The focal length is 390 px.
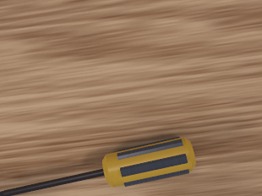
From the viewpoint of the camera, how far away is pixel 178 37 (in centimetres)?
21.3

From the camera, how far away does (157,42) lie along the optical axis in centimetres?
21.3

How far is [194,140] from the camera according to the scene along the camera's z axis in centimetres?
24.2

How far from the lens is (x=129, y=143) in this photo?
239 mm

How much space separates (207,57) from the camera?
0.219 m

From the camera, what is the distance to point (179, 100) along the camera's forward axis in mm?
229

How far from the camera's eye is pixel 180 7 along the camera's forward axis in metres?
0.206
